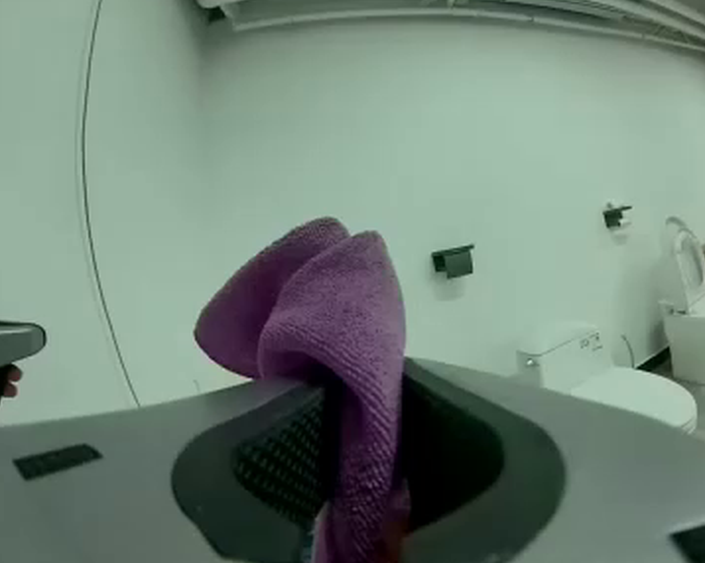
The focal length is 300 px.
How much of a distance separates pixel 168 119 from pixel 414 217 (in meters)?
1.196

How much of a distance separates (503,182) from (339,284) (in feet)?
5.210

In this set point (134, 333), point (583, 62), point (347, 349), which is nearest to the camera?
point (347, 349)

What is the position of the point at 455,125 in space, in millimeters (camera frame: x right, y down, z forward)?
(550, -810, 1362)

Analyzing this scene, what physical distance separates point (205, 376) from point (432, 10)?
7.361ft

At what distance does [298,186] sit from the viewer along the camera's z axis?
1.360 m

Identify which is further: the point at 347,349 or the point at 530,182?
the point at 530,182

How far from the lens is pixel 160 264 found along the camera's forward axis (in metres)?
0.979

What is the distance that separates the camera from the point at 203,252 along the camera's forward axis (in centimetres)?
132.9

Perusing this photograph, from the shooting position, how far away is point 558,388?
1.069 meters

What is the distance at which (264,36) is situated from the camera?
1307 mm

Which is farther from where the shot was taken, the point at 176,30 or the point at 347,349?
the point at 176,30

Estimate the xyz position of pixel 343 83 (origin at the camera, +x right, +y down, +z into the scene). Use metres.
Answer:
(-0.059, -1.031, 1.337)

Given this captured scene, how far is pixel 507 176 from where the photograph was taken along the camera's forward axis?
1383 mm

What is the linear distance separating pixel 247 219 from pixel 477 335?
4.086 ft

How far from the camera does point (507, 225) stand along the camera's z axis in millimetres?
1395

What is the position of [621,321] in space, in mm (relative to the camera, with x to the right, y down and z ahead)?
(1595, 330, 1444)

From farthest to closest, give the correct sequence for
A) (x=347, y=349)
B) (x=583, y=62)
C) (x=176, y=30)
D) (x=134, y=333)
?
(x=583, y=62) > (x=176, y=30) > (x=134, y=333) > (x=347, y=349)

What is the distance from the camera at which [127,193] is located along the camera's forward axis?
31.23 inches

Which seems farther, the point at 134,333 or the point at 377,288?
the point at 134,333

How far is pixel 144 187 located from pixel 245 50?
106.7 centimetres

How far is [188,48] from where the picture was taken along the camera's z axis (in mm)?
1113

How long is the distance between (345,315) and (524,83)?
6.589 feet
